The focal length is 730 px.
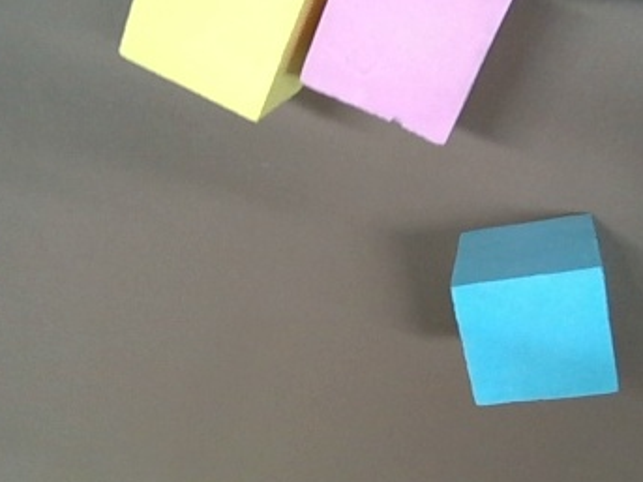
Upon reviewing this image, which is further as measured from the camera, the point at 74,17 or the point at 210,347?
the point at 210,347

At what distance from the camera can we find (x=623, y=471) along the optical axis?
1.225ft

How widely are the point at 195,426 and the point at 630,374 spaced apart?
0.810 feet

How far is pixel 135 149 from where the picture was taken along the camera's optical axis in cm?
37.3

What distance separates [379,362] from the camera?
385mm

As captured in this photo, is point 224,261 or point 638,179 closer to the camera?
point 638,179

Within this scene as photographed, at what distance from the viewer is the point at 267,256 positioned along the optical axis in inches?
14.86

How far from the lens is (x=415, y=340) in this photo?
0.37 meters

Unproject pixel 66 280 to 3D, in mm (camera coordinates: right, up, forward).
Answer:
(-139, -22, 415)

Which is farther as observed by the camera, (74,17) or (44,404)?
(44,404)

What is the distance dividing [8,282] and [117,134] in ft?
0.39

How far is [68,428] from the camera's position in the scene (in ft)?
1.50

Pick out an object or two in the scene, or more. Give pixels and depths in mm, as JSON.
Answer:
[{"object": "yellow block", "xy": [222, 6], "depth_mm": 270}, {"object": "pink block", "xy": [409, 25], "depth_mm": 258}, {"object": "light blue block", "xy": [537, 310], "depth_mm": 287}]

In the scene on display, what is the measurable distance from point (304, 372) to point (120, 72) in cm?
17.9

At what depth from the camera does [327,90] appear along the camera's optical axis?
27.5 centimetres

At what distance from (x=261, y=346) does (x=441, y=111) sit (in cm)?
18.6

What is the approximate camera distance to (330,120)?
1.121 feet

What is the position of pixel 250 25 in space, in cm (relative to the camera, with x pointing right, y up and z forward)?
(-2.5, 7.8, 27.0)
